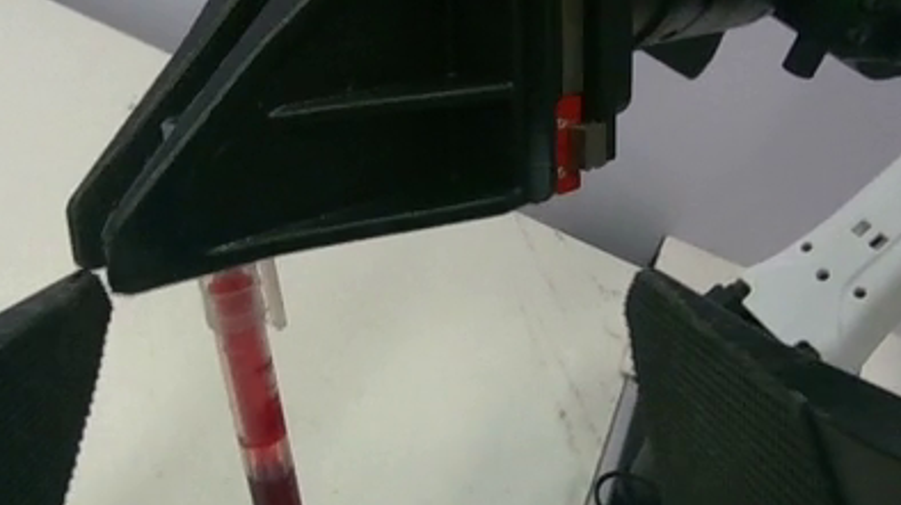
Query: can u tell if the red pen at column 234, row 295 is left or right of gripper
1: left 2: right
Result: 1: left
Query: how far forward along the gripper's axis is the red pen at column 234, row 295 relative to the finger tips
Result: 1.1 cm
